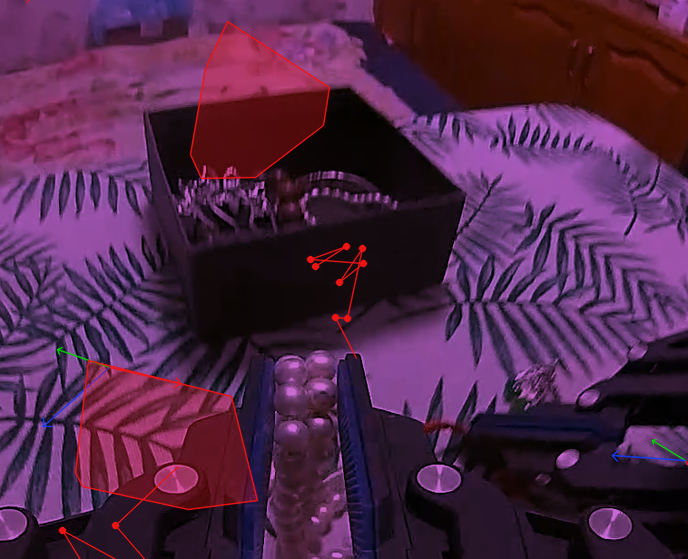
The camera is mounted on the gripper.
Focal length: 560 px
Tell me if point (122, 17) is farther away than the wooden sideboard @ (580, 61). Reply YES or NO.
YES
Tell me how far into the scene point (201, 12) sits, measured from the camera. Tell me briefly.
188 centimetres or so.
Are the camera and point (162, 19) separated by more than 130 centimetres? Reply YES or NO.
YES
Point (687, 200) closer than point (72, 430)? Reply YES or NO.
NO
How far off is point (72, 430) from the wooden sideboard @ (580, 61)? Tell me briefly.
Just about 153 centimetres.
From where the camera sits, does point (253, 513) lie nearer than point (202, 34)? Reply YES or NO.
YES
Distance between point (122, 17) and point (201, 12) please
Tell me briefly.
Around 32 centimetres, point to point.
